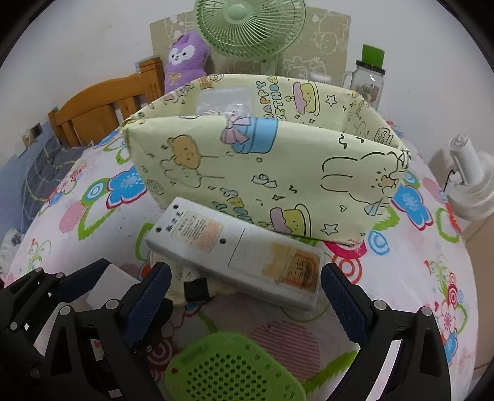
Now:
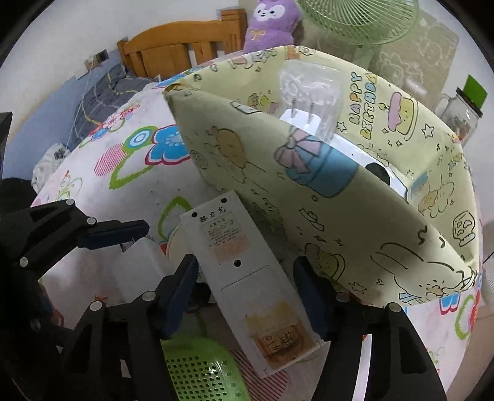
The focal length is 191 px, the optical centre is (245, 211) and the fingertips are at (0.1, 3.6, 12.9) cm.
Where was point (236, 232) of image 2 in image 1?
[204, 221]
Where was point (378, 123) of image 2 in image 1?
[289, 113]
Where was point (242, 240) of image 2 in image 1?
[214, 224]
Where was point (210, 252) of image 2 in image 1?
[195, 247]
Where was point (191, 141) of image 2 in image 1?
[147, 169]
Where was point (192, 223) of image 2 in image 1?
[161, 236]
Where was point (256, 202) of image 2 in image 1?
[215, 199]
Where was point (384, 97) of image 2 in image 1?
[288, 91]
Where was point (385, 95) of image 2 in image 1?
[287, 89]
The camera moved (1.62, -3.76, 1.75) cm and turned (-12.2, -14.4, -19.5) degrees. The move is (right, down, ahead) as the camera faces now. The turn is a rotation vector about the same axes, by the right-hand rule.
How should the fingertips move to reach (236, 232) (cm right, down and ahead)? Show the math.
In image 1: (204, 221)
Lens distortion: small
Without the rotation = (204, 221) rotated by (12.2, 14.4, 19.5) degrees = (258, 175)
Disparity in y = 175 − 232 = -57 px
Pixels from centre = 175 − 211 = -36 px
Depth = (focal length × move down − pixels from centre × move ahead) / disparity = (191 × (-3.76) − (-36) × 1.75) / (-57) = (-718.16 − (-63)) / (-57) = -655.16 / (-57) = 11.5 cm
Right of the camera = (x − centre x) × depth / focal length = (236 − 245) × 11.5 / 191 = -0.5 cm
Down from the camera = (y − centre y) × depth / focal length = (232 − 211) × 11.5 / 191 = 1.3 cm
From the fingertips = (right, down, depth) − fingertips = (-0.5, 1.3, 11.5) − (0.1, 3.6, 12.9) = (-0.6, -2.3, -1.4) cm
Is that point where the fingertips would close? no
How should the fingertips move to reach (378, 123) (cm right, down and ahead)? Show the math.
In image 1: (289, 113)
Lens distortion: too large to triangulate
Estimated depth ≈ 13.8 cm
Right of the camera ≈ 13.0 cm
Down from the camera ≈ -8.6 cm
From the fingertips = (right, down, depth) − fingertips = (13.0, -8.6, 13.8) − (0.1, 3.6, 12.9) = (12.9, -12.2, 0.9) cm
Is that point where the fingertips would close? no
